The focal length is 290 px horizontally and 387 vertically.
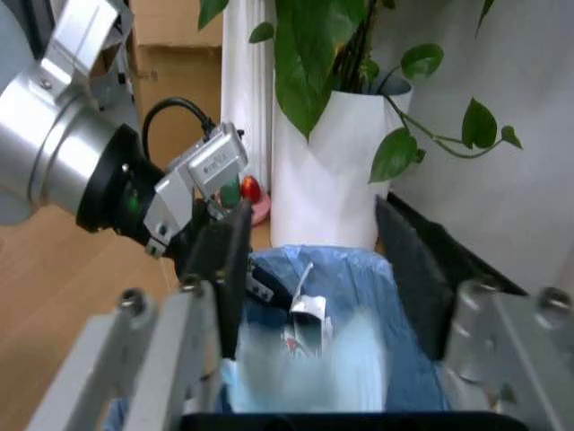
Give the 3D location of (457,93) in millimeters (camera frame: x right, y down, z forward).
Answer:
(536, -288, 888)

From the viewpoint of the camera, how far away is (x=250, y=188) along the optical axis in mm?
1070

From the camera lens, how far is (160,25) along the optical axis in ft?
3.150

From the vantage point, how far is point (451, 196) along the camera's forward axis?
0.946 m

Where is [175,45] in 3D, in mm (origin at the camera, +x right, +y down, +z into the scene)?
(-378, -446, 991)

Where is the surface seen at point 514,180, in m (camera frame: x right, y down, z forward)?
(0.631, -0.077, 0.786)

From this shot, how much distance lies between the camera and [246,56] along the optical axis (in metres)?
0.985

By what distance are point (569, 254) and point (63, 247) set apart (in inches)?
55.21

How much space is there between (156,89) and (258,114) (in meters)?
0.393

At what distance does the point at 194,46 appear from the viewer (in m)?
1.024

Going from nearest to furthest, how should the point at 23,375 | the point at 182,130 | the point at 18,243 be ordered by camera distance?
the point at 23,375
the point at 18,243
the point at 182,130

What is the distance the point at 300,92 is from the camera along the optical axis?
0.585 metres

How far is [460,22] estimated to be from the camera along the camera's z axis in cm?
84.8

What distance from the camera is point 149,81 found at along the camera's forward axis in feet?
3.428

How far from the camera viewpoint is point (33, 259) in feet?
2.771

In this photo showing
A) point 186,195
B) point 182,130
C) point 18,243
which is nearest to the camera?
point 186,195

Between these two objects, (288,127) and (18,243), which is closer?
(288,127)

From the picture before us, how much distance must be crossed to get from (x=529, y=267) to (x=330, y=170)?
0.588 metres

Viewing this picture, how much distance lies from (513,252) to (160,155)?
1234mm

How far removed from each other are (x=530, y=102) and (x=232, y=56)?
0.879 m

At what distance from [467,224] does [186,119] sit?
1.050 meters

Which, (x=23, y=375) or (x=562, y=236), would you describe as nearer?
(x=23, y=375)
